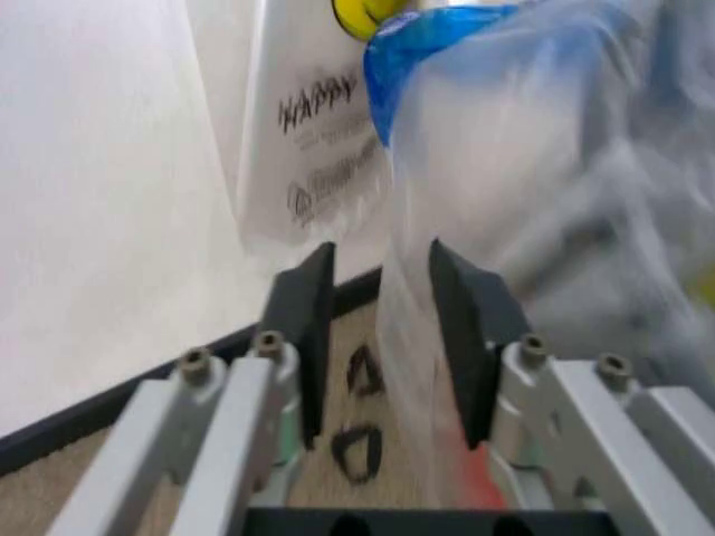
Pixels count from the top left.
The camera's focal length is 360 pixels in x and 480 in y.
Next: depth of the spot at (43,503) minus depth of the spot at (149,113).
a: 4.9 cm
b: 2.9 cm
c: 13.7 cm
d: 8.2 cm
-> c: 13.7 cm
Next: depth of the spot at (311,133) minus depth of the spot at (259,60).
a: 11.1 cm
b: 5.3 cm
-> b: 5.3 cm
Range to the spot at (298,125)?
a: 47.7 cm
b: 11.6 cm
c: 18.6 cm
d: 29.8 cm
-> d: 29.8 cm
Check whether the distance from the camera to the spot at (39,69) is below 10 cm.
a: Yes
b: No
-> b: No
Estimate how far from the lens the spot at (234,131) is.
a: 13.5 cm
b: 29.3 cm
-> b: 29.3 cm
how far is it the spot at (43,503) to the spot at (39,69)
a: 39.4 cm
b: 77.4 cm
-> a: 39.4 cm
